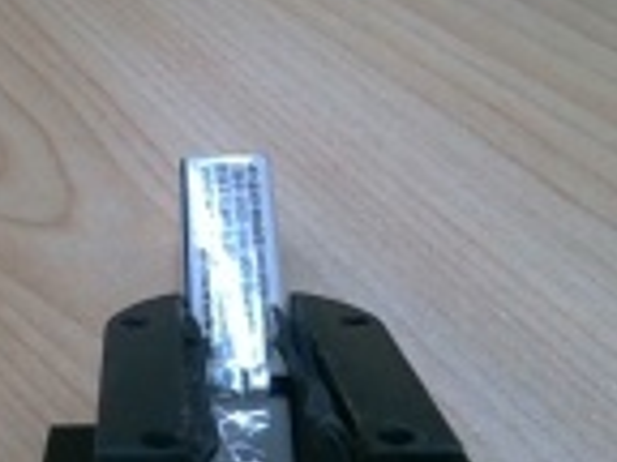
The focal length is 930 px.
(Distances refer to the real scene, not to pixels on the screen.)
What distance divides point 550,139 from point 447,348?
4.1 cm

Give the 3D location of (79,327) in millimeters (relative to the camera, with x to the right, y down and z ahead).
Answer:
(-30, 13, 120)

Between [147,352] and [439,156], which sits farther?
[439,156]

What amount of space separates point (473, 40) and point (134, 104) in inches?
2.22

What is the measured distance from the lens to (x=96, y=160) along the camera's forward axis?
0.138 m

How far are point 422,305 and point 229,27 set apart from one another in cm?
6.0

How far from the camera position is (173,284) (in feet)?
0.413

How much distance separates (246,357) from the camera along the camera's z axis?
0.290 feet

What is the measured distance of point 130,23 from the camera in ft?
0.514

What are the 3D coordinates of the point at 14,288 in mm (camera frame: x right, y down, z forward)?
(-40, 8, 123)

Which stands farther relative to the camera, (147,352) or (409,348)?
(409,348)

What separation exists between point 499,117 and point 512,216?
1.9 centimetres

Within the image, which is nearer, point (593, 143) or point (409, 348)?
point (409, 348)

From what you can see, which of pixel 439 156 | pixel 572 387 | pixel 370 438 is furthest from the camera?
pixel 439 156

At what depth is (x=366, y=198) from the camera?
0.138 m

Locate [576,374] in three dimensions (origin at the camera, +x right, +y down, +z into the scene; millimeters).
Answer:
(33, 18, 124)

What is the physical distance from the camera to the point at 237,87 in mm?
150

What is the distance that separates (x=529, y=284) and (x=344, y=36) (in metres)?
0.053

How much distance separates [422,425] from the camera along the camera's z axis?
0.074 metres

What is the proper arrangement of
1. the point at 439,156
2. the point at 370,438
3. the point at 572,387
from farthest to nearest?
the point at 439,156, the point at 572,387, the point at 370,438

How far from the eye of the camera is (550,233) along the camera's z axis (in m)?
0.137

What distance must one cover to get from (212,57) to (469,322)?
0.198ft

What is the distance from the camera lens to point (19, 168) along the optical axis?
0.136 metres
